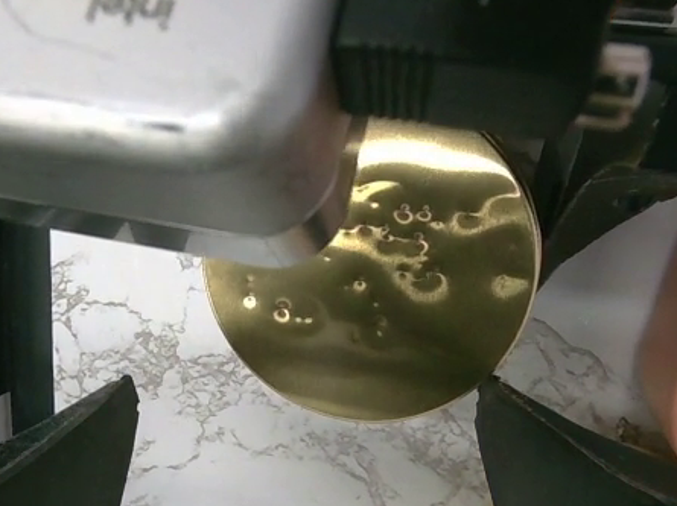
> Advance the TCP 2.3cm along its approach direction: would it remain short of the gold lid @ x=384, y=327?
No
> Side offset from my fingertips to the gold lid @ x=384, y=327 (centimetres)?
Right: 1.9cm
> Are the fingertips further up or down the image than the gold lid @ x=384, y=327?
Down
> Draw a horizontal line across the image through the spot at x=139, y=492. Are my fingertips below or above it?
Above
